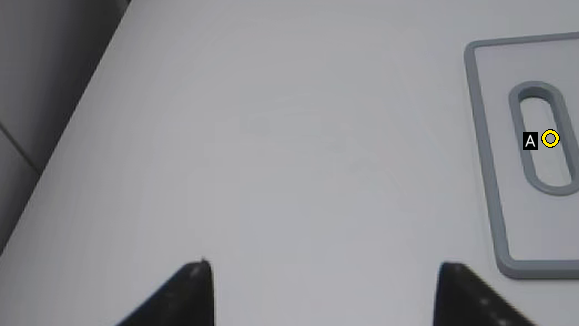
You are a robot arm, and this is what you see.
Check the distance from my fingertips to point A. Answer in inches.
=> 13.6 in
